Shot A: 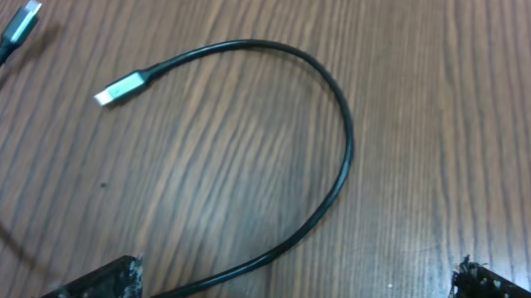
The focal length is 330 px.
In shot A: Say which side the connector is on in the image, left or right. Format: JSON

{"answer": "left"}

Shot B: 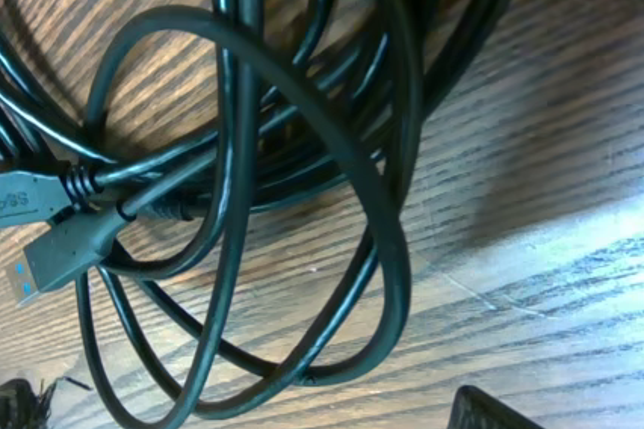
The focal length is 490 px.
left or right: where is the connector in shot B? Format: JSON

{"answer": "left"}

